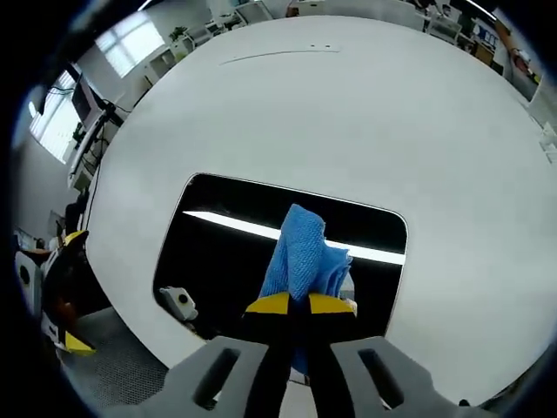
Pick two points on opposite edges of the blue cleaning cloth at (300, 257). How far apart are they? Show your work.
True size ≈ 4.8 cm
Edge pixels: (275, 249), (346, 273)
Size in pixels = √((346 - 275)² + (273 - 249)²) = 75 px
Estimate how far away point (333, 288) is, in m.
0.11
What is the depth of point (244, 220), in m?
0.16
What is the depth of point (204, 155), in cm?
20.7
